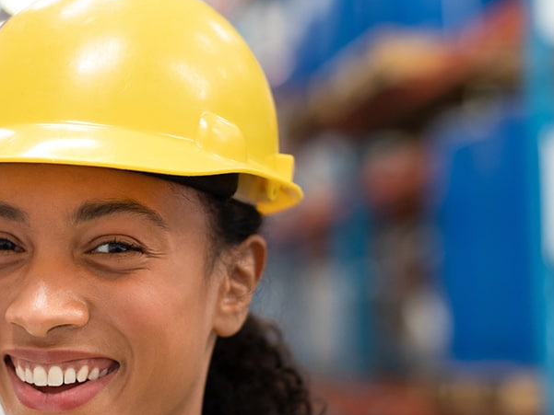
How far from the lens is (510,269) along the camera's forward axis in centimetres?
395

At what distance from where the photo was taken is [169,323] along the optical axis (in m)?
1.51

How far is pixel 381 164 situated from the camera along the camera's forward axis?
6505 mm

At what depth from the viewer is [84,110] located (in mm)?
1469

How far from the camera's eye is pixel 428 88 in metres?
5.32

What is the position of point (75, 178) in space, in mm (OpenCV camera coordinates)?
(-295, -42, 1489)

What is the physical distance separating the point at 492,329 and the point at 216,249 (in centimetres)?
263

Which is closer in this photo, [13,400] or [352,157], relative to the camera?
[13,400]

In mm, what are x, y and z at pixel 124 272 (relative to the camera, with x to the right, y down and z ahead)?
(-222, 96, 1492)

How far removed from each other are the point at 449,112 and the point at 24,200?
17.0 ft

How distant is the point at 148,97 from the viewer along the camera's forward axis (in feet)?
4.92

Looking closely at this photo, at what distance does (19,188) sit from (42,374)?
0.28 metres

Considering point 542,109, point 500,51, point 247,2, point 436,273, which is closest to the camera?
point 542,109

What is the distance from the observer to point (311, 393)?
6.76ft

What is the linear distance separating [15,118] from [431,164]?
3705 mm

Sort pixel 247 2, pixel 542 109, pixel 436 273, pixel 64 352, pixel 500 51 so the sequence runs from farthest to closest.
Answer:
pixel 247 2, pixel 436 273, pixel 500 51, pixel 542 109, pixel 64 352

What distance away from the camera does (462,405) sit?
166 inches

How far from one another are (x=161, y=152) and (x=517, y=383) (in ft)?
8.89

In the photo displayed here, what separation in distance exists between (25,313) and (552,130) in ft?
8.75

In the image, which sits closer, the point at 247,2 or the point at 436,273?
the point at 436,273

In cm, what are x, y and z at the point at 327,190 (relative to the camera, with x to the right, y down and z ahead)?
(36, -12, 740)

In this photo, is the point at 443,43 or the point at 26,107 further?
the point at 443,43

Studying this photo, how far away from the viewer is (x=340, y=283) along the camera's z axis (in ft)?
22.6
